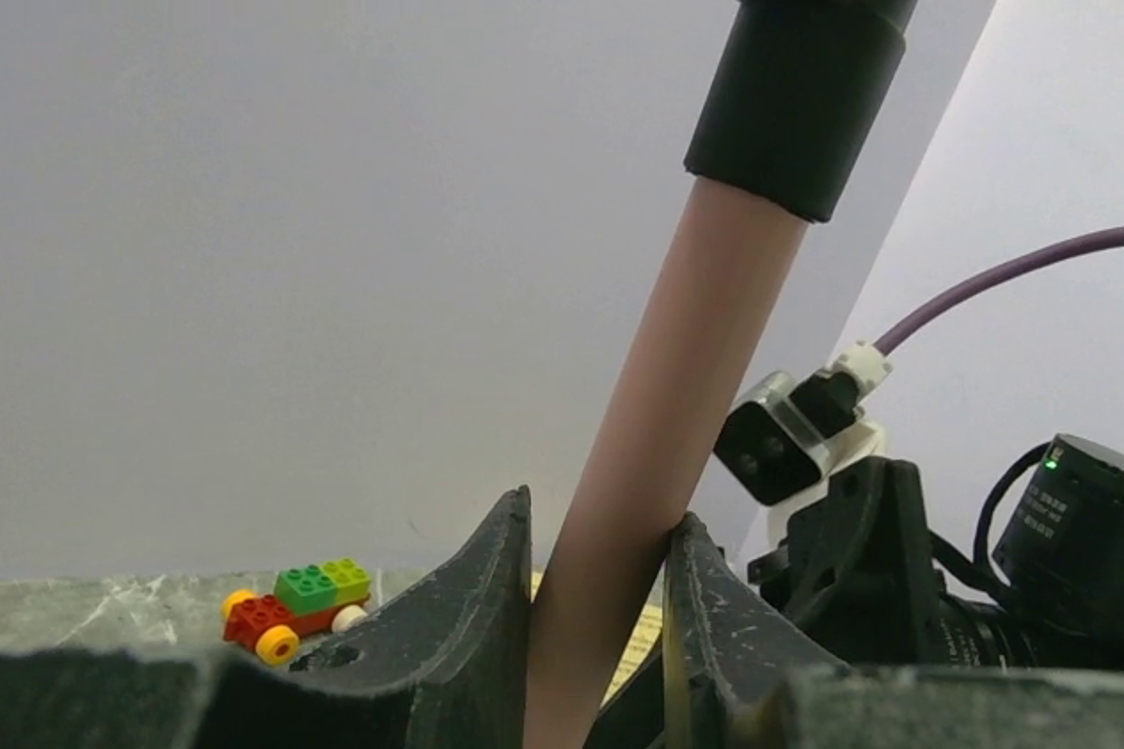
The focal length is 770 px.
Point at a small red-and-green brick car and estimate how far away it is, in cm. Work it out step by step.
Location: (297, 604)
Endpoints: (281, 572), (307, 634)
Span in pixels = √((307 − 281)² + (634 − 572)²) = 67 px
Physical span ≈ 5.0 cm
Depth = focal length × physical span / span in pixels = 770 × 5.0 / 67 = 57.5 cm
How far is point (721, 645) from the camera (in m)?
0.08
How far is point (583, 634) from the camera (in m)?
0.13
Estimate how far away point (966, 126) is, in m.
0.86
